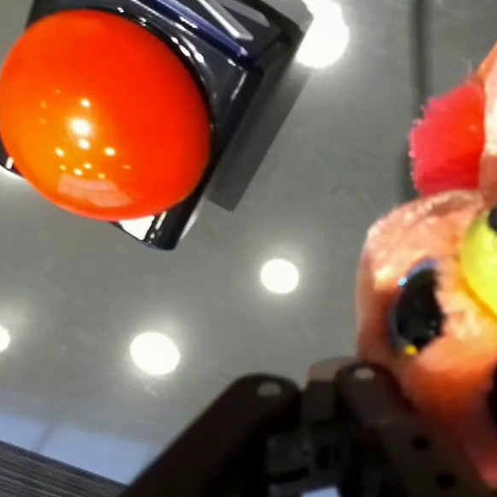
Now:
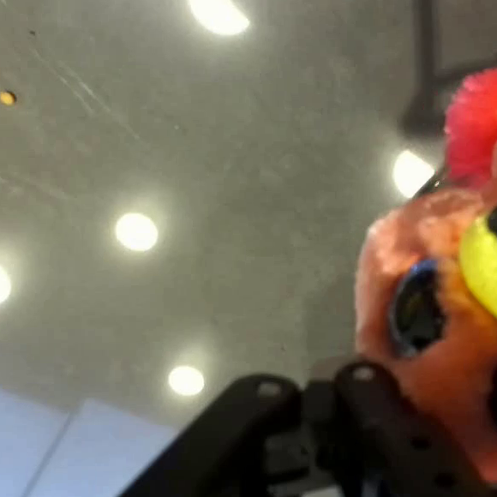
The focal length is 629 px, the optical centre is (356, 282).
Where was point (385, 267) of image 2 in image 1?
moved
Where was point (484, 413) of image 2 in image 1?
moved
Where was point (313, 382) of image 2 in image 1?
on the gripper
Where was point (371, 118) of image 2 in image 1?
out of view
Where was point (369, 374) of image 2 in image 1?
on the gripper
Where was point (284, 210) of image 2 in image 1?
out of view
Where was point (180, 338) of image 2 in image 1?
out of view
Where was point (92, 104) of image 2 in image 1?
out of view
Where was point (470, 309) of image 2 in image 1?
moved
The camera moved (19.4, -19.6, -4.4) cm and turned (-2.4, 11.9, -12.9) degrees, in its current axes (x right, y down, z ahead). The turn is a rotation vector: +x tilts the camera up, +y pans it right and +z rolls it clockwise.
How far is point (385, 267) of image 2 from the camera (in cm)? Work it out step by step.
Match in image 1: it moved, so can't triangulate
Depth ≈ 14.1 cm
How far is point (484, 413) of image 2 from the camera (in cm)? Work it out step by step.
Match in image 1: it moved, so can't triangulate
Depth ≈ 12.3 cm
